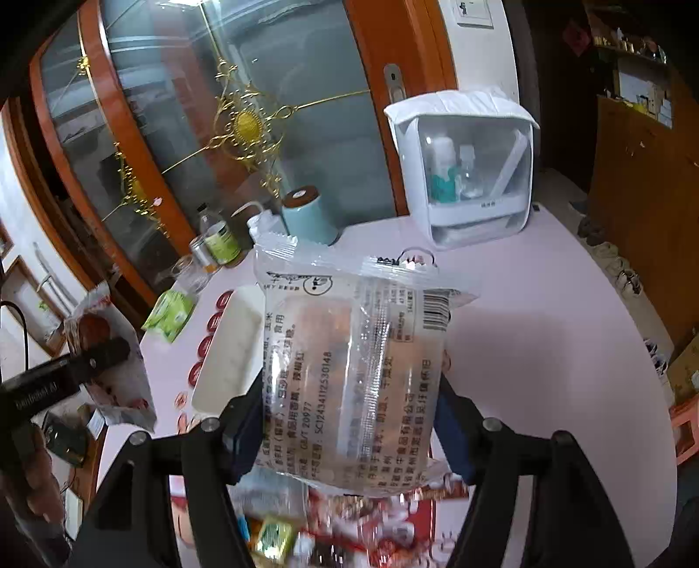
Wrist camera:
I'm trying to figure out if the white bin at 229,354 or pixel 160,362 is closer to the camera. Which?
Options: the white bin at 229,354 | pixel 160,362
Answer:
the white bin at 229,354
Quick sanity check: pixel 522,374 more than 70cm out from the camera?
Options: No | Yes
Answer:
No
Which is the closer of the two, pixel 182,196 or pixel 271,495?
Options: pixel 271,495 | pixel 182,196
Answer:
pixel 271,495
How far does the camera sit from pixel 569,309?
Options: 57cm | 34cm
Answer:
34cm
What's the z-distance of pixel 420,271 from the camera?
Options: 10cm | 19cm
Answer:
10cm
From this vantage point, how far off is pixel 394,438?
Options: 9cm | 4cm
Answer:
9cm
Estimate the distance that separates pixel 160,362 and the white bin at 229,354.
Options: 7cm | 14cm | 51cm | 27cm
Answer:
27cm
